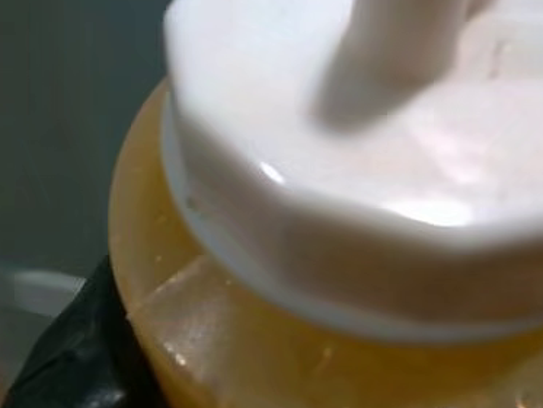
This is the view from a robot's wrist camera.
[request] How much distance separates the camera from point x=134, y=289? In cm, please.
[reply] 6.0
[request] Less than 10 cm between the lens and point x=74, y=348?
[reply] yes
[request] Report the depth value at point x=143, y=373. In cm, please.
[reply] 6.2
